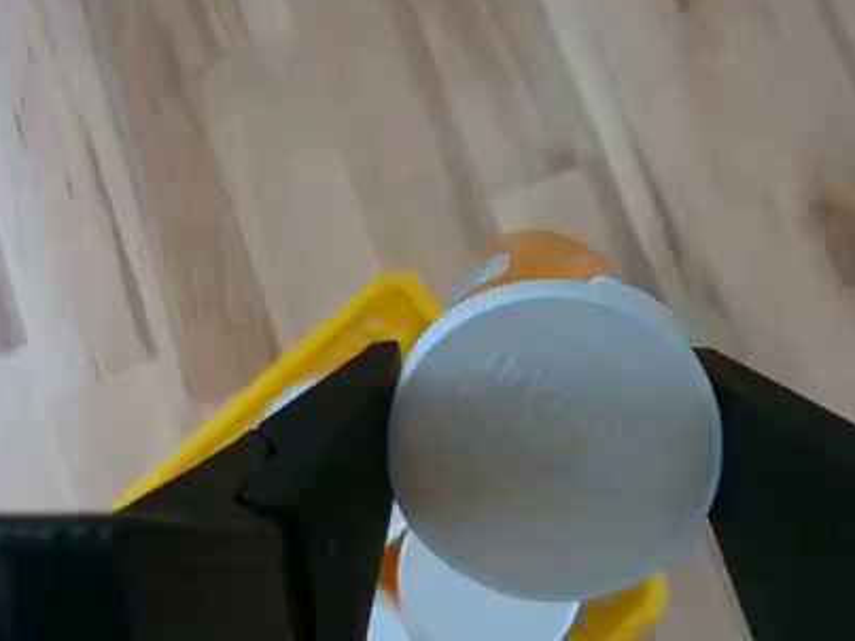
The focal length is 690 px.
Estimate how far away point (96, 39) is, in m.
0.269
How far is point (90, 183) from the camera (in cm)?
26.3
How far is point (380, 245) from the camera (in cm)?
25.1
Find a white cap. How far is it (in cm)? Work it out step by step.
Location: (554, 442)
Edges: (554, 281), (554, 599)
Apparent span = 599 - 281 = 318 px
Physical span: about 4.6 cm
Distance from the camera = focal length * physical span / apparent span = 690 * 4.6 / 318 = 10.0 cm
